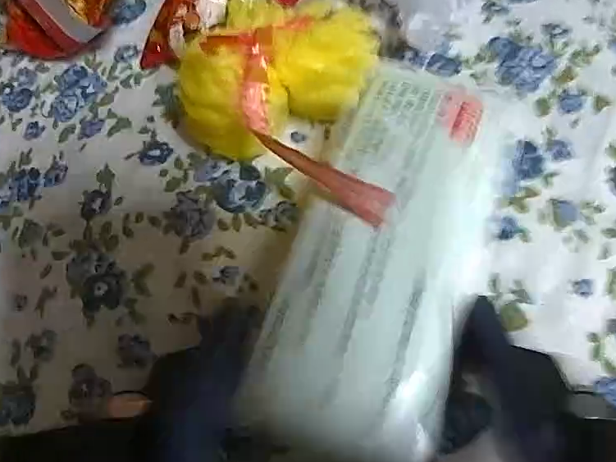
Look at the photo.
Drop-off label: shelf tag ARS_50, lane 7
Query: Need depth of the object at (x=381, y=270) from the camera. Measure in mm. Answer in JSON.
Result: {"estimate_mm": 109}
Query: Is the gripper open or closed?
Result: The gripper is open, with its dark fingers spread apart on either side of the pale package.
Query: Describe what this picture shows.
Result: A blurry pale package with printed text sits between dark gripper fingers above a floral cloth, with a yellow fuzzy bundle tied with a reddish ribbon and some shiny red wrappers near the top.
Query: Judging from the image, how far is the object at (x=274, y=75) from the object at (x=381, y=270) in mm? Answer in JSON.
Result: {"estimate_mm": 61}
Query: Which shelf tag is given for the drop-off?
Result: ARS_50
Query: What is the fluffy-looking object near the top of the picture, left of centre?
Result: It is a bright yellow, fuzzy bundle with a reddish ribbon around it.
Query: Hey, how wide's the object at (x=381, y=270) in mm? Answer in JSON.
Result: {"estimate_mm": 44}
